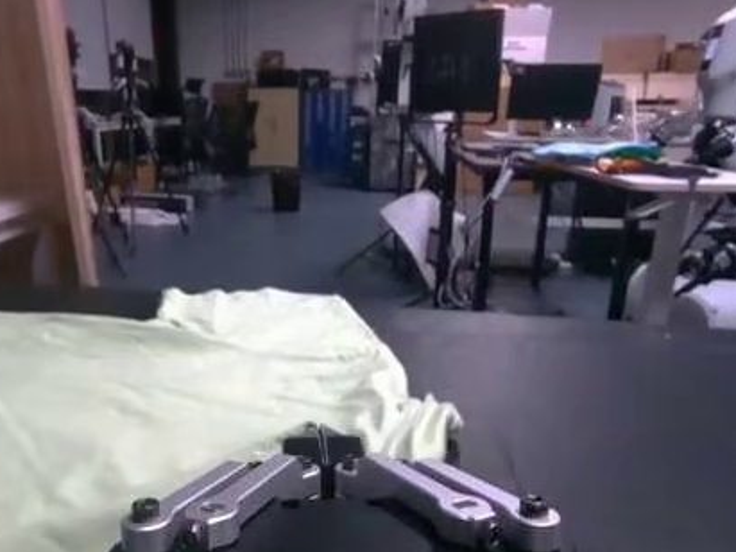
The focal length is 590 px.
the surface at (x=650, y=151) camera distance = 167.2 centimetres
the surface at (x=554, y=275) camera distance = 355.4 centimetres
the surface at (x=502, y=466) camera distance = 31.9 centimetres
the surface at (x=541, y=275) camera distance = 341.2 centimetres
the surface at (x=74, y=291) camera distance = 55.0 centimetres
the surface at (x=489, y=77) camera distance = 200.2 centimetres
